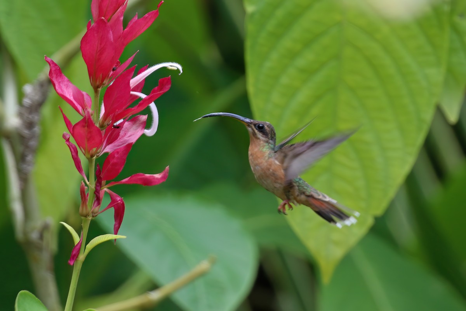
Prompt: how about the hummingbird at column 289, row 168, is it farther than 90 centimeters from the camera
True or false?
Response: false

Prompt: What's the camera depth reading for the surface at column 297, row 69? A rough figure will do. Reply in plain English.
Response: The z-distance from the camera to the surface at column 297, row 69 is 50 centimeters.

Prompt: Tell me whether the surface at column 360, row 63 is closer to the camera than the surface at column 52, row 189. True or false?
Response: true

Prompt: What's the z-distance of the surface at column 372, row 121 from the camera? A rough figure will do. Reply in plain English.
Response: The surface at column 372, row 121 sits 50 centimeters from the camera.

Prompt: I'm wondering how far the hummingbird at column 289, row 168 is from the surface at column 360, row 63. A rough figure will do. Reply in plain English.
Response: The direct distance between the surface at column 360, row 63 and the hummingbird at column 289, row 168 works out to 11 centimeters.

